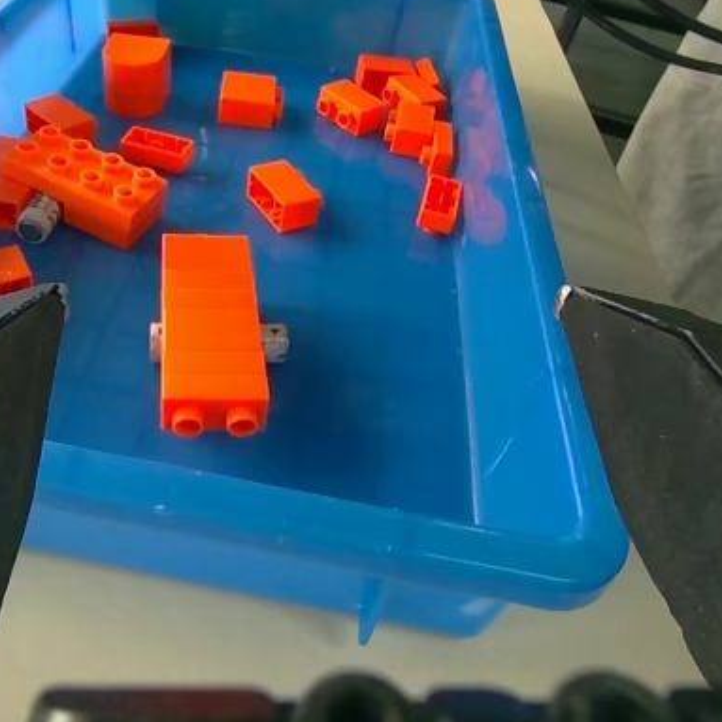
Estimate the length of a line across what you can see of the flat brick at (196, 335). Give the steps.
True size ≈ 3.2 cm
Edge pixels: (154, 339), (261, 329)
Size in pixels = √((261 - 154)² + (339 - 329)²) = 107 px
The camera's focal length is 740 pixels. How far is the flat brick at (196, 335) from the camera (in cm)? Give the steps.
Distance = focal length × true size / size in pixels = 740 × 3.2 / 107 = 22.1 cm
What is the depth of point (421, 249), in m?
0.310
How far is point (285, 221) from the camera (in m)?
0.307
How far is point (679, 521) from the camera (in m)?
0.076
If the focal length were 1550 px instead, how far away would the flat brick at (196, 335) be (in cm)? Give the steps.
Distance = focal length × true size / size in pixels = 1550 × 3.2 / 107 = 46.4 cm
